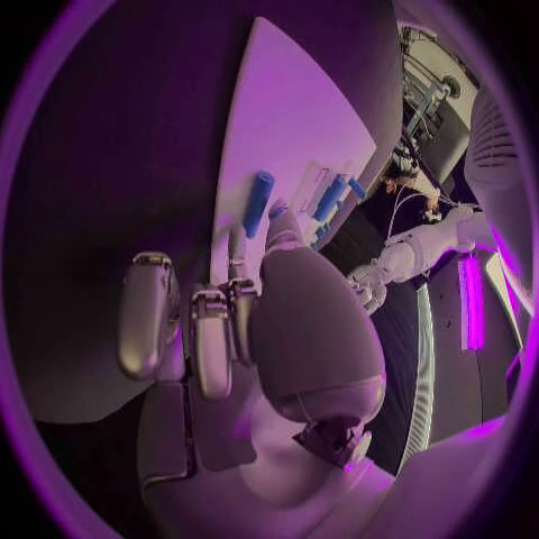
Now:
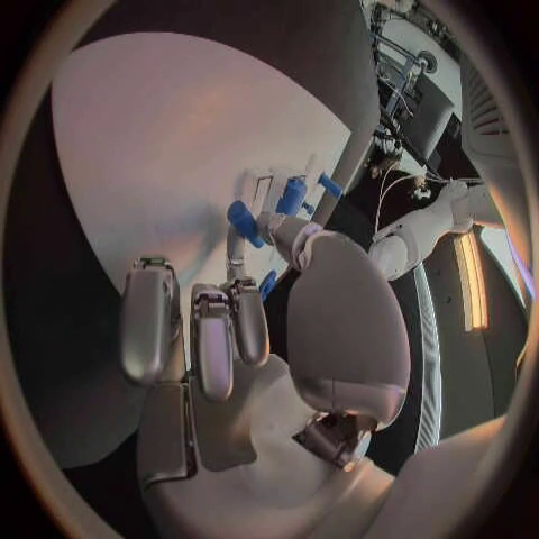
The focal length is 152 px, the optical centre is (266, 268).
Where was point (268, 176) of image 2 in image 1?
[327, 168]
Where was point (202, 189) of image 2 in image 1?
[290, 162]
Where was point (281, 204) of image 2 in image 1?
[326, 194]
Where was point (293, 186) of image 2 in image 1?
[339, 180]
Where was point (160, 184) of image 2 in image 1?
[273, 146]
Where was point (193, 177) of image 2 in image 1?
[289, 151]
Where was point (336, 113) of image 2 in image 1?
[369, 131]
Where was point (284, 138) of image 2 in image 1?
[337, 143]
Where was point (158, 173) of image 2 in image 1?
[276, 138]
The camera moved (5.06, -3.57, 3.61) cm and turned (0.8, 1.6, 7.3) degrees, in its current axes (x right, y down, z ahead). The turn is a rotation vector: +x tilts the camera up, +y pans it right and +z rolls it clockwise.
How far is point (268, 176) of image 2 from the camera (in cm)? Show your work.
Same point in image 1: (327, 168)
Lens distortion: too large to triangulate
Estimated depth ≈ 11.7 cm
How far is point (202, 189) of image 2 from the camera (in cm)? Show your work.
Same point in image 1: (290, 162)
Lens distortion: too large to triangulate
Estimated depth ≈ 9.0 cm
